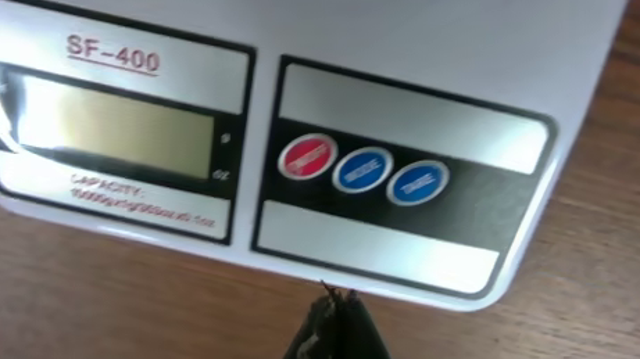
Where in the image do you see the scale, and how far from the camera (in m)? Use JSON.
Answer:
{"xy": [460, 36], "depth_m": 0.099}

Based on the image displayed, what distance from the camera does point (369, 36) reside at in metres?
0.101

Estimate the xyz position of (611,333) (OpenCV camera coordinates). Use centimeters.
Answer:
(9.5, 5.0, 14.2)

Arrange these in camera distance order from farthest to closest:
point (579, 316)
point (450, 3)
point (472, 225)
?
point (579, 316) > point (472, 225) > point (450, 3)

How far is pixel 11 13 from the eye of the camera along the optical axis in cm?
10.9

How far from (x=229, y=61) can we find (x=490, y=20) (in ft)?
0.199

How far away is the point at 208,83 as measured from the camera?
110 millimetres

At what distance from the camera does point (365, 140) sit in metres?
0.111

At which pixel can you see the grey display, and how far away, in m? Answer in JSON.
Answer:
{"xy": [111, 126], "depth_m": 0.119}

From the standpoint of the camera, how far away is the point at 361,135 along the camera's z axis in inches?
4.35

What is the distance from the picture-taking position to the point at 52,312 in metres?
0.161

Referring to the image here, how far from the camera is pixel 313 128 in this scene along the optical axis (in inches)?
4.39

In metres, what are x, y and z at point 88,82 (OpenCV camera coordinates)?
(-0.057, -0.024, 0.114)

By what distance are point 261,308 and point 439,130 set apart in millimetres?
85

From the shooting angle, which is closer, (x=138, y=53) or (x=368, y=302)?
(x=138, y=53)

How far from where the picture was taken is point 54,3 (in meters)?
0.107

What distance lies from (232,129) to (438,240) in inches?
2.40

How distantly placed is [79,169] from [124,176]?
0.040ft

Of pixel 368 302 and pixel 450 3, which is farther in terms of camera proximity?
pixel 368 302
